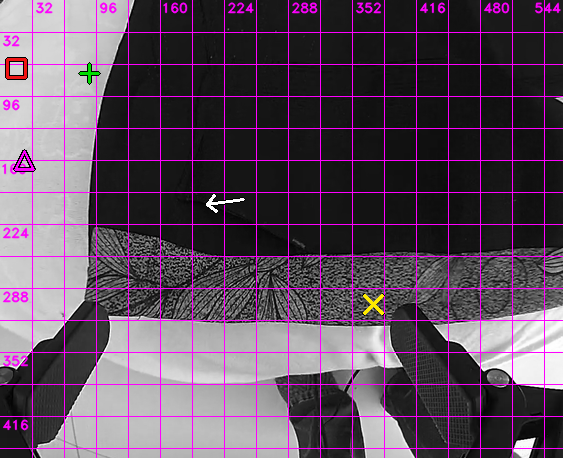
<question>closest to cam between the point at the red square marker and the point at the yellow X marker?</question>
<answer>The point at the yellow X marker</answer>
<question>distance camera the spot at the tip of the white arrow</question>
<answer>Approximately 21.2 cm</answer>
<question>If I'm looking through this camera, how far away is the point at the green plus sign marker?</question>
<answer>Approximately 24.8 cm</answer>
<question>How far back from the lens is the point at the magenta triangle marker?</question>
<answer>Approximately 24.3 cm</answer>
